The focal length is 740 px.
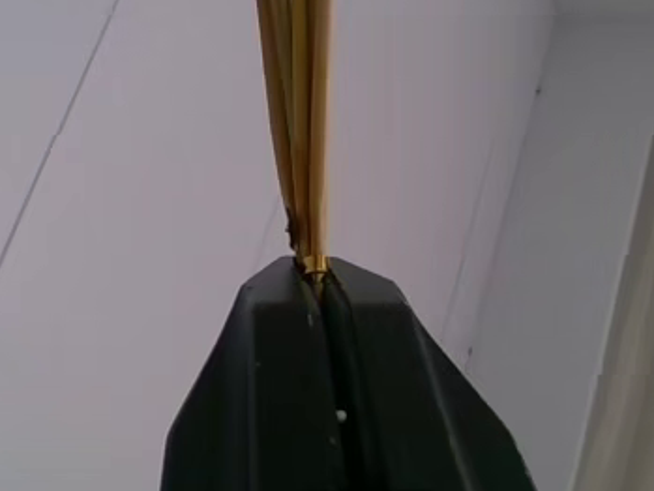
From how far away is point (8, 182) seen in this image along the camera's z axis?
59.0cm

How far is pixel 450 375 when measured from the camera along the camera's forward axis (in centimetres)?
7.4

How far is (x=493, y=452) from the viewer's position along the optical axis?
0.223ft

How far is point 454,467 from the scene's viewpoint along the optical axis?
0.06m

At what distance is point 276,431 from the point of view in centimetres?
6.4

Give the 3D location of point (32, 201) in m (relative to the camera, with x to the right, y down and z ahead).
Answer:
(-0.255, -0.038, 0.616)

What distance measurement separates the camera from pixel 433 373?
2.86 inches

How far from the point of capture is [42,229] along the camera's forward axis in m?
0.63

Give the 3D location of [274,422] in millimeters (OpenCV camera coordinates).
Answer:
(-5, 15, 65)

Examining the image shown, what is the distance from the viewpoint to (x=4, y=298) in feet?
1.98

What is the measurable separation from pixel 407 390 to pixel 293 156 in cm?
3.8

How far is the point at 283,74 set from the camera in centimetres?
9.6

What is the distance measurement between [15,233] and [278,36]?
0.57 metres

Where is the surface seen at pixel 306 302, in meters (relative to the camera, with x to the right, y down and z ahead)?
(-0.002, 0.006, 0.079)
